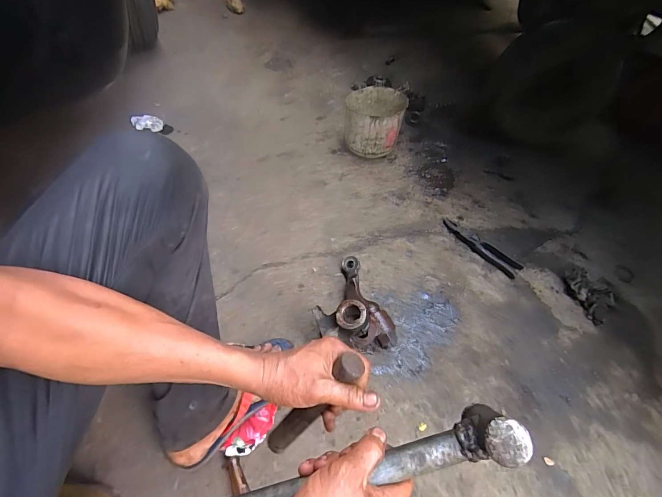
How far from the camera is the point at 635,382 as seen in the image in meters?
0.732

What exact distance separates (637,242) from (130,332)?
3.643 ft

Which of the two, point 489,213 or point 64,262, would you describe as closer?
point 64,262

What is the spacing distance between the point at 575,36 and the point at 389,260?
73.9cm

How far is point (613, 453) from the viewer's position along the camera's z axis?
2.159 ft

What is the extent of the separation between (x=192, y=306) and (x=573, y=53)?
109.9 cm

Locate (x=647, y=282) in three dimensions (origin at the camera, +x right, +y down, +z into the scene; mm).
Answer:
(752, 81, 845)

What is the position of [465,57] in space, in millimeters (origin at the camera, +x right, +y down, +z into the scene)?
(502, -714, 1339)

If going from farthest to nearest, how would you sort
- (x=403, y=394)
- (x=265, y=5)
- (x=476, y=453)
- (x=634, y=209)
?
(x=265, y=5)
(x=634, y=209)
(x=403, y=394)
(x=476, y=453)

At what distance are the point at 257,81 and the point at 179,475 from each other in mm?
1127

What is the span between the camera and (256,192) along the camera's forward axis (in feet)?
3.110

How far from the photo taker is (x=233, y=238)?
860 millimetres

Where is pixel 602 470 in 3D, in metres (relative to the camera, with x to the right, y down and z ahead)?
(0.489, 0.401, 0.640)

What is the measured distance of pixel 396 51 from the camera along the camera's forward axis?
133.8cm

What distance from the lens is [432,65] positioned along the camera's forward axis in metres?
1.317

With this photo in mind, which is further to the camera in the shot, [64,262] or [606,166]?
[606,166]

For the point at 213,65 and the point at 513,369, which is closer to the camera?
the point at 513,369

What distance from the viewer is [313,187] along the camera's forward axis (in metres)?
0.975

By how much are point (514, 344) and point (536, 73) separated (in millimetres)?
751

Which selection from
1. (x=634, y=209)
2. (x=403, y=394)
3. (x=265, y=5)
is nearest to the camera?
(x=403, y=394)

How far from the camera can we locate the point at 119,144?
0.380m

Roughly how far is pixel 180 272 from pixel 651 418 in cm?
91.2

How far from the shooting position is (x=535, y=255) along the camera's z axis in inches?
35.60
